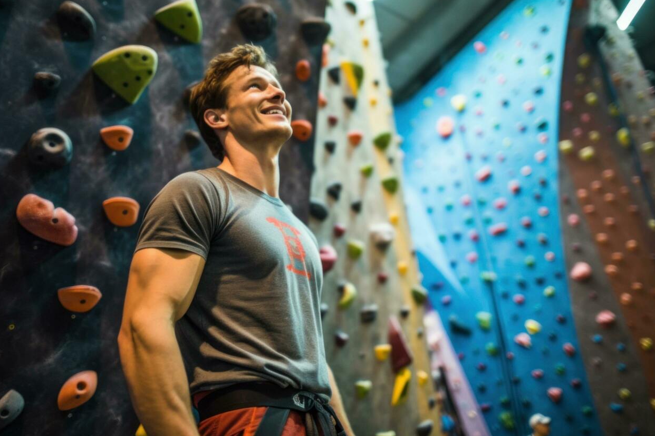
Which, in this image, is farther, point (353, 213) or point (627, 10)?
point (627, 10)

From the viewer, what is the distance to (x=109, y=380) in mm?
1193

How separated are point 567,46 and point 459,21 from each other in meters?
1.55

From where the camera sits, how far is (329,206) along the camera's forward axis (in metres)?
2.06

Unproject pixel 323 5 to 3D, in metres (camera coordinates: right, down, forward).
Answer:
(-0.02, -1.14, 2.24)

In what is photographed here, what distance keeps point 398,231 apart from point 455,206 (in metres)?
2.39

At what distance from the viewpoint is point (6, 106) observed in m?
1.14

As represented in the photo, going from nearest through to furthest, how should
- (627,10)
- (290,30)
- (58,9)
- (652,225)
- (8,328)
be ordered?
(8,328), (58,9), (290,30), (652,225), (627,10)

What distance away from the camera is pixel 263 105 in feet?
3.64

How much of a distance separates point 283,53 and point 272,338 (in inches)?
59.7

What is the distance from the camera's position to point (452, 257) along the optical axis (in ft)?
15.2

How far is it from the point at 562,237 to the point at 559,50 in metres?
1.71

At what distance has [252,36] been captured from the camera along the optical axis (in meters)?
1.81

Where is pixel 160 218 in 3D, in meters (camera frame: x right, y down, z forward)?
(-0.31, 0.00, 0.79)

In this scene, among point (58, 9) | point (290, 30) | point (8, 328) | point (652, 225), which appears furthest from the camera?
point (652, 225)

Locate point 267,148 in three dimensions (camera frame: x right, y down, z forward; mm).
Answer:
(-158, -185, 1113)

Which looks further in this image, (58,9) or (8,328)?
(58,9)

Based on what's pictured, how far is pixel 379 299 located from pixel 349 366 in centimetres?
41

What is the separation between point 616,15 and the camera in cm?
376

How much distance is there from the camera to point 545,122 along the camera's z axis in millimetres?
3835

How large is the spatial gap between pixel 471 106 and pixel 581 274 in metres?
2.17

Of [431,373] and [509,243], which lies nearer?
[431,373]

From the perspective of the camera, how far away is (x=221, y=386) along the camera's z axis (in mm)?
788
